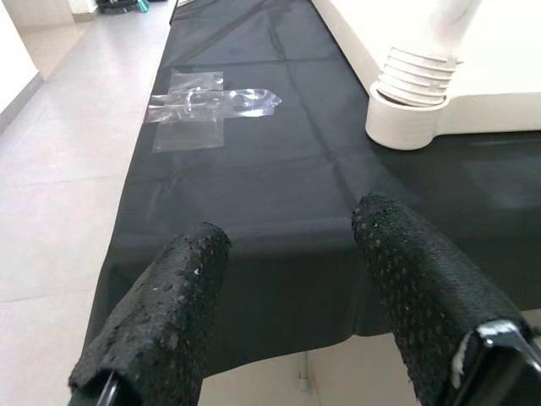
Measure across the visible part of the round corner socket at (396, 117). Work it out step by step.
Actual size ≈ 5.8 cm
Endpoints: (368, 112), (437, 126)
Apparent size = √((437 - 368)² + (126 - 112)²) = 70 px
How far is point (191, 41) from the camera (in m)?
0.474
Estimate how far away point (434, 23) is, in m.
0.216
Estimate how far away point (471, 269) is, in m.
0.065
